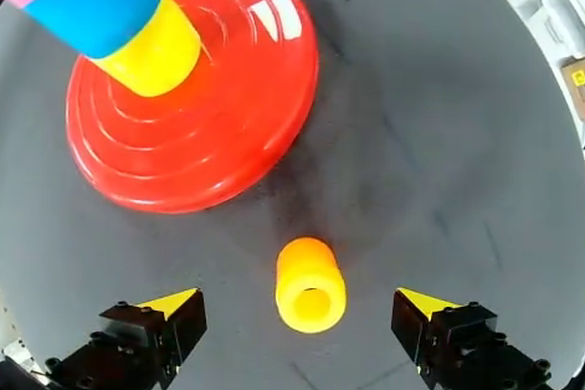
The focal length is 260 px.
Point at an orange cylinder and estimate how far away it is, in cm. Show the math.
Pixel: (309, 282)
Endpoints: (276, 285), (344, 285)
Size in the image = 344 - 276 = 68 px
True size: about 2.6 cm
Distance from the camera = focal length * true size / size in the image = 260 * 2.6 / 68 = 9.9 cm
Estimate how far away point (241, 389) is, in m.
0.143
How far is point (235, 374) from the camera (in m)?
0.143
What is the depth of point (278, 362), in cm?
14.3
